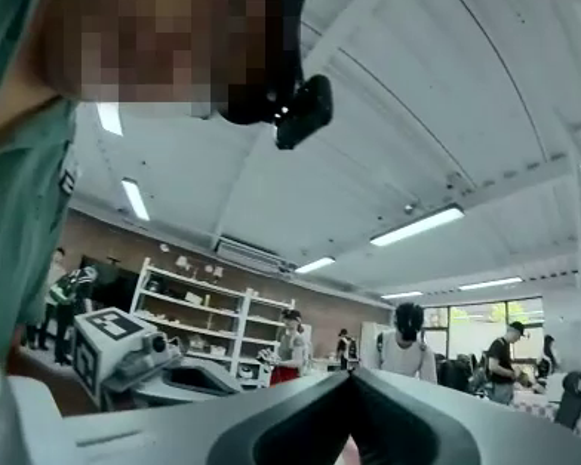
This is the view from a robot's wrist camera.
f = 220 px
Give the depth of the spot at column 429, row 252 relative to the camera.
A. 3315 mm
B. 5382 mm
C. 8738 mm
A
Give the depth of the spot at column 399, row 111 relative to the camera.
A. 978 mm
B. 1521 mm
B
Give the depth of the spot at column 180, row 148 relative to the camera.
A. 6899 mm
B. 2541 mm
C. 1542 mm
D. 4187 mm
B
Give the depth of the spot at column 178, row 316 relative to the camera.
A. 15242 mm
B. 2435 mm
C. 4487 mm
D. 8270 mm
C
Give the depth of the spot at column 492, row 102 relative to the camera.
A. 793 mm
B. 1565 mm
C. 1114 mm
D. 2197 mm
C
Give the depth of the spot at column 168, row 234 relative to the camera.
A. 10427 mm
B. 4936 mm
B
